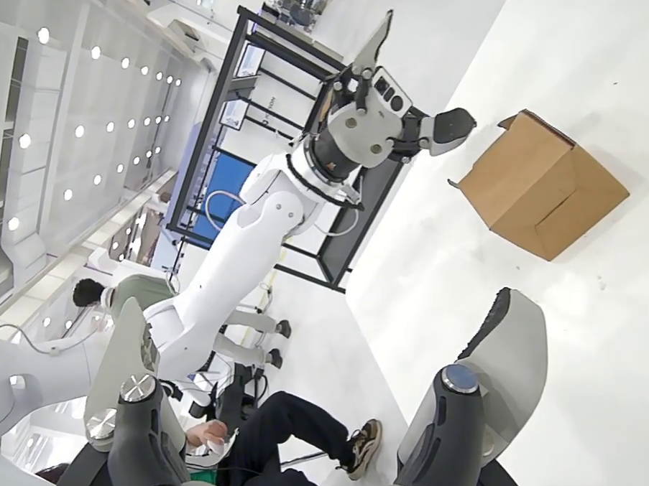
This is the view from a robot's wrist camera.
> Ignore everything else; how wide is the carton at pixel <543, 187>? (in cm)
11.6 centimetres.
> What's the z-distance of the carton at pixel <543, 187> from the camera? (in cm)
26.8 centimetres.
